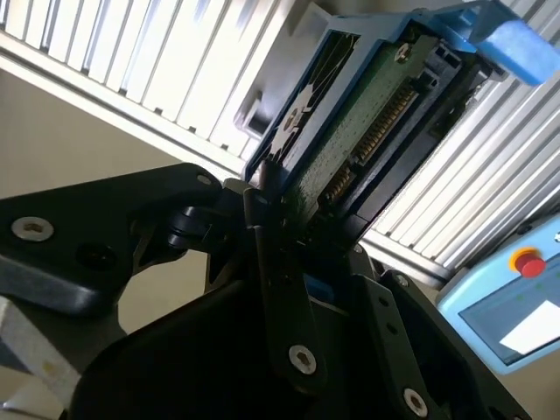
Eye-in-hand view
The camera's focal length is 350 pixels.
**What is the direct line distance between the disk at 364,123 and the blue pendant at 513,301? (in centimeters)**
47.9 cm

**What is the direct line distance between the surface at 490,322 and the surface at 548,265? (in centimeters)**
10.7 cm

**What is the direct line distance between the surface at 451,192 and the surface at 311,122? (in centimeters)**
33.6 cm

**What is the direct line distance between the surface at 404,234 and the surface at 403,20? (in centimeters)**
37.6 cm

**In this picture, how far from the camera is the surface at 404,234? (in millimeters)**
452 mm

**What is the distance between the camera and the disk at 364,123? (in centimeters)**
11.1 cm

